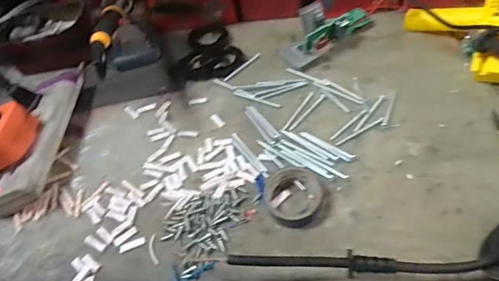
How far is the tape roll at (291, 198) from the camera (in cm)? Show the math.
Edge pixels: (263, 196), (326, 196)
Physical span ≈ 5.9 cm
Span in pixels = 326 − 263 = 63 px
Focal length ≈ 370 px
Distance = focal length × physical span / span in pixels = 370 × 5.9 / 63 = 34.7 cm
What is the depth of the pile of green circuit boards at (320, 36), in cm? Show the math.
Edge pixels: (285, 61), (364, 9)
Physical span ≈ 13.0 cm
Span in pixels = √((364 − 285)² + (61 − 9)²) = 95 px
Distance = focal length × physical span / span in pixels = 370 × 13.0 / 95 = 50.6 cm
